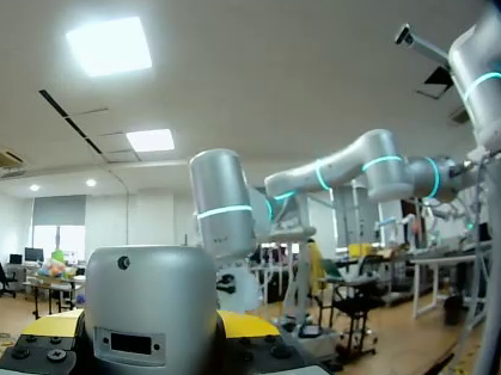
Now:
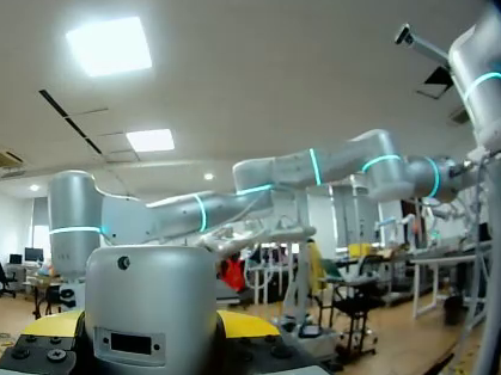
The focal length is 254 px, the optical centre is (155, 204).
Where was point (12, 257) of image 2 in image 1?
[12, 257]
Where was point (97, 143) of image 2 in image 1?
[97, 143]
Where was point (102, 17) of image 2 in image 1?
[102, 17]
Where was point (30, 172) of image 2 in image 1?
[30, 172]
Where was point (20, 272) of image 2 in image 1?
[20, 272]
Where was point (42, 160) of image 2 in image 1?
[42, 160]
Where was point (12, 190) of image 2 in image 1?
[12, 190]
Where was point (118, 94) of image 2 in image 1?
[118, 95]
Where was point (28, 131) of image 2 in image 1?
[28, 132]
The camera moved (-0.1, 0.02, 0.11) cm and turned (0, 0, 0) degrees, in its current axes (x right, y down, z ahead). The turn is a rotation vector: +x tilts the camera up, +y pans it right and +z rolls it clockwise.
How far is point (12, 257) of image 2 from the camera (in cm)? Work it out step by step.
Match in image 1: (12, 257)
Lens distortion: too large to triangulate
Depth ~ 519.1 cm
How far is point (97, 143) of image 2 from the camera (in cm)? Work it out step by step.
Match in image 1: (97, 143)
Lens distortion: small
Corrected for the turn = (97, 143) rotated by (0, 0, 0) degrees = (97, 143)
Shift in x = 97 - 97 = 0 px, too small to triangulate
Depth ~ 360.0 cm
